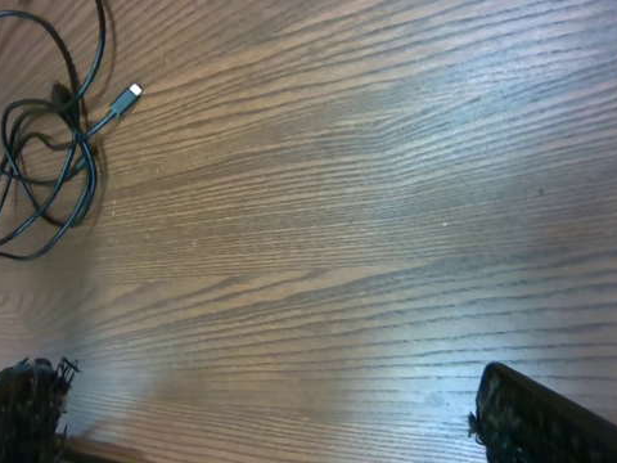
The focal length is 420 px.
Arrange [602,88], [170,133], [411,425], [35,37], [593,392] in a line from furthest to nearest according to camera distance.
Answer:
[35,37], [170,133], [411,425], [593,392], [602,88]

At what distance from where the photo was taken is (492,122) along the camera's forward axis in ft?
0.768

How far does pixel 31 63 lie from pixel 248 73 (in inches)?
9.97

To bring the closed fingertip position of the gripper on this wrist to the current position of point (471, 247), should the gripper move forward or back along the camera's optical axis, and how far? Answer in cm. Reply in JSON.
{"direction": "forward", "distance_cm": 15.7}

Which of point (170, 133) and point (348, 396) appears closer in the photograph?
point (348, 396)

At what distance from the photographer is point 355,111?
0.264 meters

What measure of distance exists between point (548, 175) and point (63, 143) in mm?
398

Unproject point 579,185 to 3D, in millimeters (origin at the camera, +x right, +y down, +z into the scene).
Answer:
(138, -23, 224)

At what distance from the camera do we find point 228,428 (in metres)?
0.367

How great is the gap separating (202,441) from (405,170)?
310mm

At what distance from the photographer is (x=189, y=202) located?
1.098 feet

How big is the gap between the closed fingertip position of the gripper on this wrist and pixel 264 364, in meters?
0.253

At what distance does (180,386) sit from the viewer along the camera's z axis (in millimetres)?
383

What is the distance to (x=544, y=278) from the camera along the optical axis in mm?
239

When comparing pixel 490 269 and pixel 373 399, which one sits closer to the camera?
pixel 490 269

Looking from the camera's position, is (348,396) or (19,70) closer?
(348,396)

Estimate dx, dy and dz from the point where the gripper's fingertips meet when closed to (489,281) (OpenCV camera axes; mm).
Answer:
(112, -6, 157)

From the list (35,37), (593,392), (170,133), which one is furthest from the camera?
(35,37)

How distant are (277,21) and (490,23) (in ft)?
0.423

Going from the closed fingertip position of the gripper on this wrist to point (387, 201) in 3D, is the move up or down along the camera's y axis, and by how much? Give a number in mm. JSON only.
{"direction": "up", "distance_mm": 53}

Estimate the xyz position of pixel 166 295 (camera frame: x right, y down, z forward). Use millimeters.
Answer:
(-128, 57, 367)

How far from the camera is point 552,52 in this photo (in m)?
0.217

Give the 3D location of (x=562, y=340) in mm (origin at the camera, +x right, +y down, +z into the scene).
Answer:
(140, 60, 242)

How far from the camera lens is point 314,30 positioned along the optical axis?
0.264m

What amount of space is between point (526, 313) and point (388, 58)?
0.548ft

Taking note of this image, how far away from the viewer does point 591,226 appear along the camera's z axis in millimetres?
225

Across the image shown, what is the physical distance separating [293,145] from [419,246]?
0.348 ft
